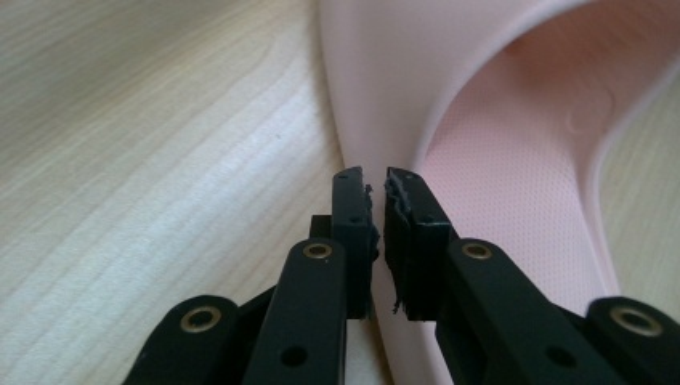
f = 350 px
the depth at pixel (202, 345)? Reply in plain English. -> Roughly 5.4 cm.
Give me the depth of pixel (214, 310). Reply in plain English. -> About 6.1 cm from the camera.
closer to camera: pixel (111, 132) or pixel (531, 56)? Reply in plain English. -> Should be pixel (111, 132).
depth check: pixel (582, 273) vs pixel (231, 106), which is farther
Reply in plain English. -> Pixel (582, 273), it's more distant.
Not the pixel distance, the real one: how far is pixel (231, 106) from pixel (202, 345)? Reply in plain English. -> I'd say 10.1 cm.
